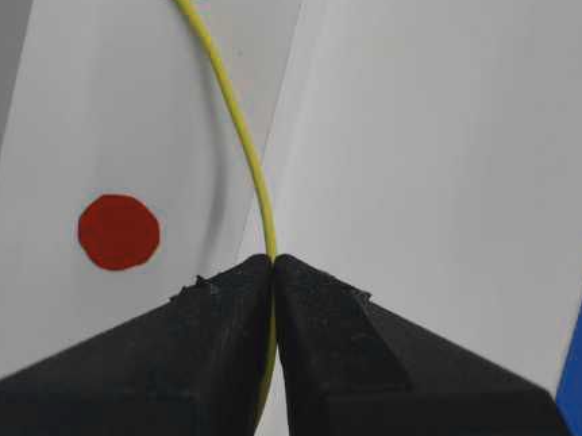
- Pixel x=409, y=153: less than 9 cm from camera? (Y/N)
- N
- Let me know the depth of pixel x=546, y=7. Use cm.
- ~20.2 cm
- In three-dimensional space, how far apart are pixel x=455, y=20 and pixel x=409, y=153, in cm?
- ~3.2 cm
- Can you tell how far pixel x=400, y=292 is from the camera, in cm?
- ~20.2 cm
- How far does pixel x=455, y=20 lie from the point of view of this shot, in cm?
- ~20.0 cm
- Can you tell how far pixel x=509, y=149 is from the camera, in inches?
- ~8.0 in
